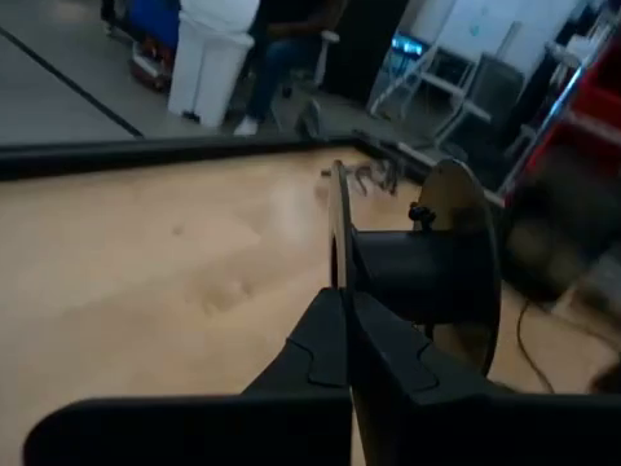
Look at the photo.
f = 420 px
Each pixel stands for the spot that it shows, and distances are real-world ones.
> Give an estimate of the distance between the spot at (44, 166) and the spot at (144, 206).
It's about 7.5 centimetres.
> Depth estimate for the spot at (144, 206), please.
32.3 centimetres or so.
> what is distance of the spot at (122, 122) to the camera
Roughly 234.3 centimetres from the viewpoint.
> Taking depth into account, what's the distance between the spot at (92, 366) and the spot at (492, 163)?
Around 304.5 centimetres.
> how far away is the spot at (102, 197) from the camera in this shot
Close to 31.4 centimetres.
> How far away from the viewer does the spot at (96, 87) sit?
Looks like 260.7 centimetres.
